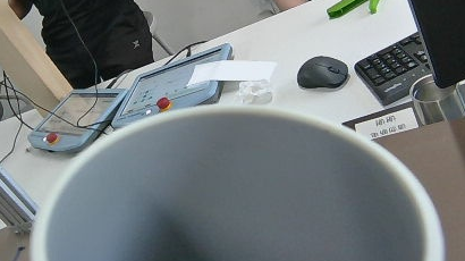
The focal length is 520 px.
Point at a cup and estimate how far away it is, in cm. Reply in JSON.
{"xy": [213, 232], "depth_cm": 14.9}
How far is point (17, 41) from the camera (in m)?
1.519
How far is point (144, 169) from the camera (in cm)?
13.2
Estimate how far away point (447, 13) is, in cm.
57.4
